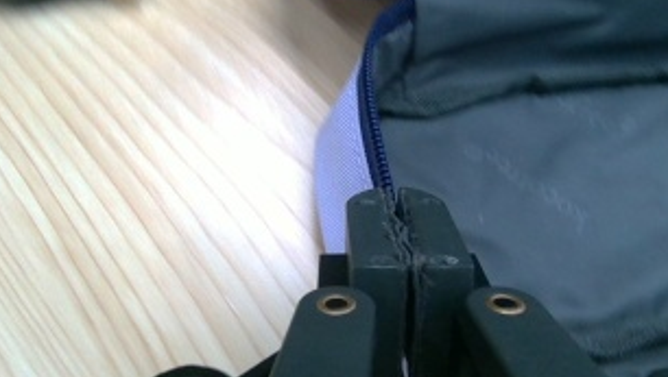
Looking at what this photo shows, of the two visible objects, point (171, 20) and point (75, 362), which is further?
point (171, 20)

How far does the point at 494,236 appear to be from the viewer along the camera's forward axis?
150 mm

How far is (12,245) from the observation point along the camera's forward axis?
5.52 inches

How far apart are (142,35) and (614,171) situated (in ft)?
0.588

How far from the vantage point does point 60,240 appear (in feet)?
0.465

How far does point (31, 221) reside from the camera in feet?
0.472

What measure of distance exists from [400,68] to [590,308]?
10.1 cm

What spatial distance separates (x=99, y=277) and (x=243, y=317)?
43mm

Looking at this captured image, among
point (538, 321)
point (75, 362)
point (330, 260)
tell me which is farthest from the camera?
point (75, 362)

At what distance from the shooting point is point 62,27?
17.9 cm

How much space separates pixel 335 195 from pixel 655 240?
0.355ft

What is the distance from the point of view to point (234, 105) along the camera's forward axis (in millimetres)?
167

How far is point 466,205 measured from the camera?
0.158m

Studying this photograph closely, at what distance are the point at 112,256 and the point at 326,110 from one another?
0.273ft

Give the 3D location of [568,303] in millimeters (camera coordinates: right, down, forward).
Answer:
(68, 33, 133)

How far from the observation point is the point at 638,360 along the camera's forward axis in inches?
4.82

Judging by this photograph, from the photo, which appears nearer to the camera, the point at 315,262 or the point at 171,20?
the point at 315,262

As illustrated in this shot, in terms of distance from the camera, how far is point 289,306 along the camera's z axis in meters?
0.136

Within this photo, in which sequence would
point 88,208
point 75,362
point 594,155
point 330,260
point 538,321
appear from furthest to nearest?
1. point 594,155
2. point 88,208
3. point 75,362
4. point 330,260
5. point 538,321

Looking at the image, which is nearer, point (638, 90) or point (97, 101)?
point (97, 101)

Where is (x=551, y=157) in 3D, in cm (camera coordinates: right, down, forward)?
(7.9, -1.1, 16.9)

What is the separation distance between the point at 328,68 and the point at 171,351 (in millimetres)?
109

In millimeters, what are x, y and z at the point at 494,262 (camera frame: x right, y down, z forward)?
(49, 23, 143)
